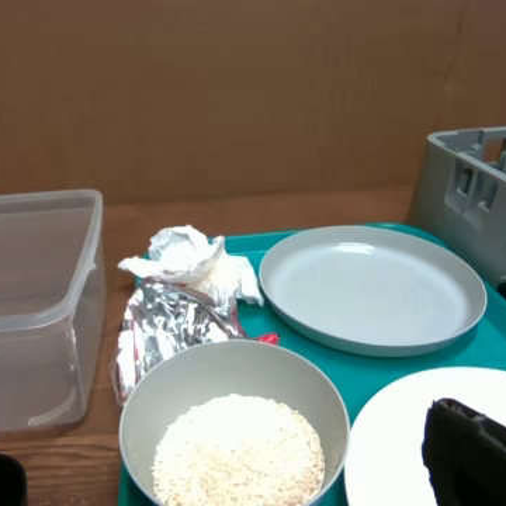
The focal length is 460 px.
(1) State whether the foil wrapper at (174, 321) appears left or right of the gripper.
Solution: left
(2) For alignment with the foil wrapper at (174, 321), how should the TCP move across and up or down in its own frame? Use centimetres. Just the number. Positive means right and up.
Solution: (-2.5, -11.3)
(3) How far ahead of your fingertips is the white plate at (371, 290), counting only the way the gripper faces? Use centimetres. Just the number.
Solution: 28.7
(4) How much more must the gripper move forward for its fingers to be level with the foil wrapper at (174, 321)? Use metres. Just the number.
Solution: 0.199
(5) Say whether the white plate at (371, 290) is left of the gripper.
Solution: no
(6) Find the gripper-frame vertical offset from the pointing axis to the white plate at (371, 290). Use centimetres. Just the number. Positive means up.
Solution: -13.9
